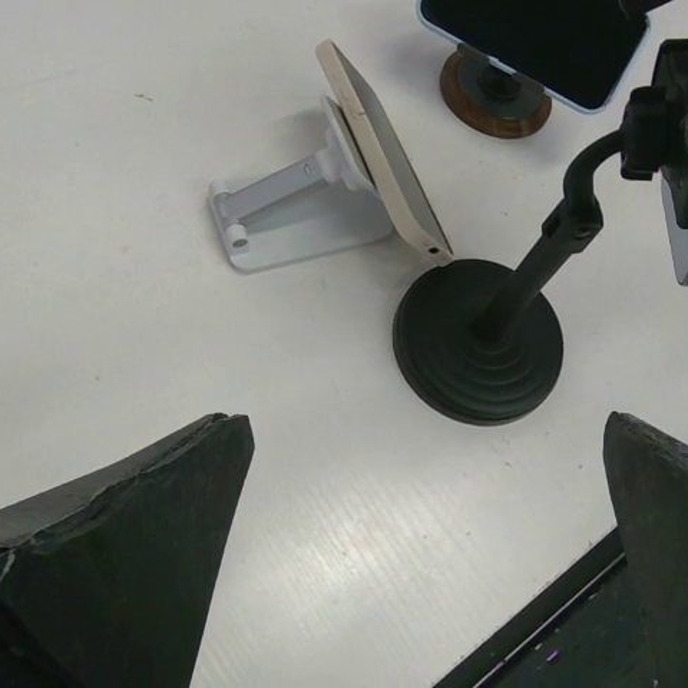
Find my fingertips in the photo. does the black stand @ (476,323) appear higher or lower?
Higher.

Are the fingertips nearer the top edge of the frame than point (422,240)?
No.

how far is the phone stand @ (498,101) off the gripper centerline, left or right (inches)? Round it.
2 in to the right.

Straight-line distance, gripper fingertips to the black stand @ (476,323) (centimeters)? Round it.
~25 cm.

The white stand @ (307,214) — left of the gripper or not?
Yes.

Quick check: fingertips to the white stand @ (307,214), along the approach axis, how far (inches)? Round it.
~10 in.

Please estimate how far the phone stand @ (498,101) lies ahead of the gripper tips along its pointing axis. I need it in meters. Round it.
~0.38 m.

